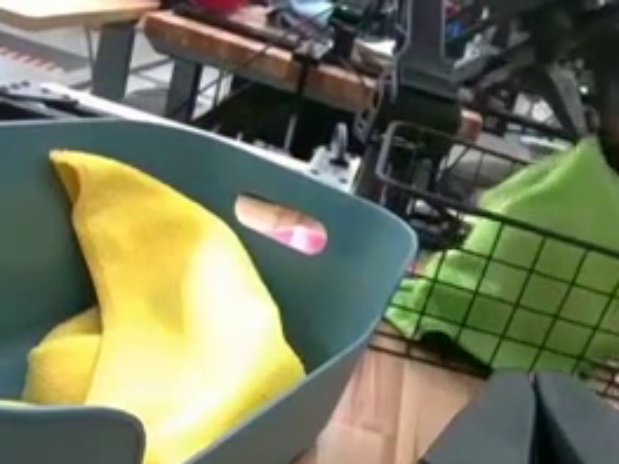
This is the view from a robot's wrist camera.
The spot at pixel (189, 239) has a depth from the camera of 0.44m.
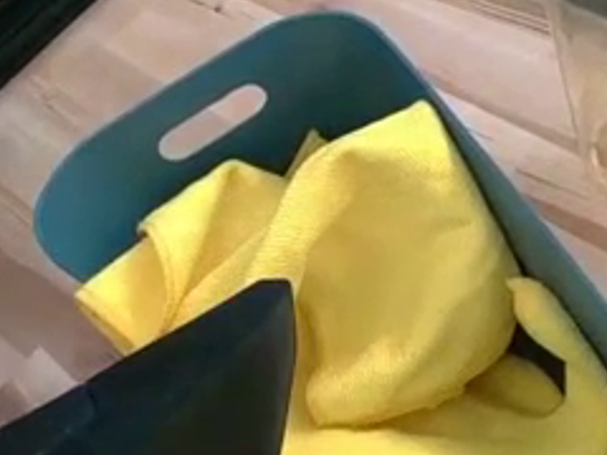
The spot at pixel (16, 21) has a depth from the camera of 0.71m.
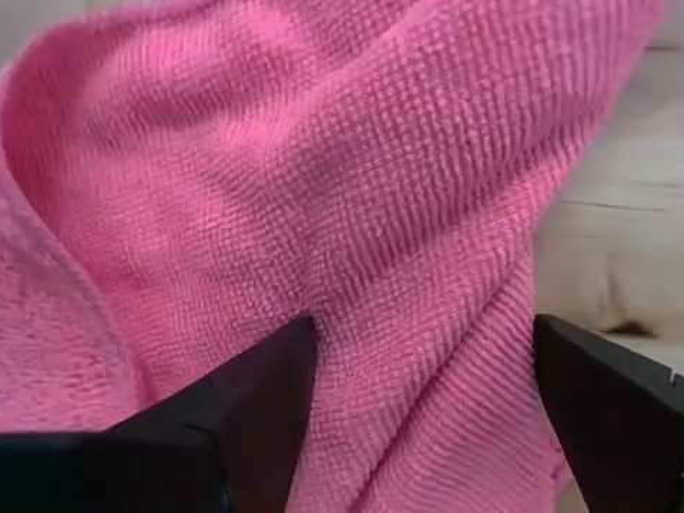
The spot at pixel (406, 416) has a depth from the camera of 0.11m.
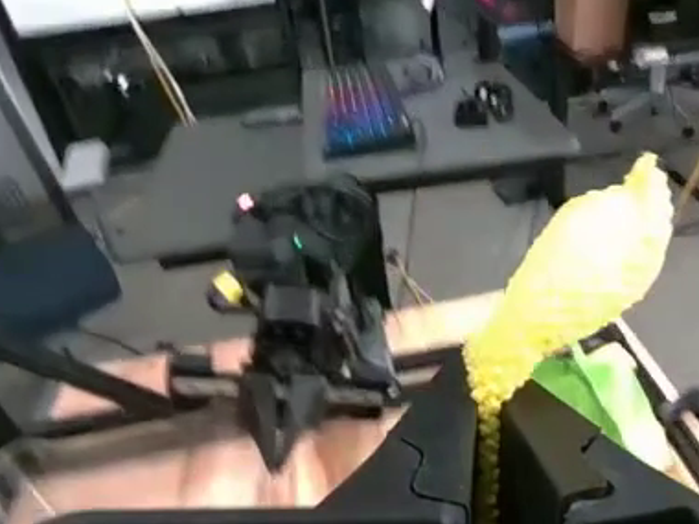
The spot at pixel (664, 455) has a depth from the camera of 0.58m.
